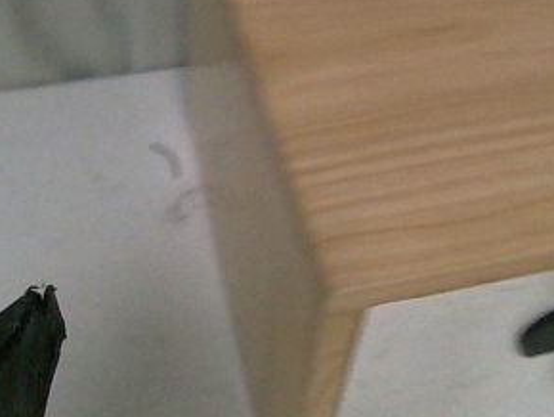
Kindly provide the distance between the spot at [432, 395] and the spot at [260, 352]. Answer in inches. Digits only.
3.6

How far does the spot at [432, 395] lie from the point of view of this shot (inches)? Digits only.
11.1

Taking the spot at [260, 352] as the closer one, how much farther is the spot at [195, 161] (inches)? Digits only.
6.2

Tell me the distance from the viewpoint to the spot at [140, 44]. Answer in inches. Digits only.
21.0

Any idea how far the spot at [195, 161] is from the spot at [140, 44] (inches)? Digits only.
3.9

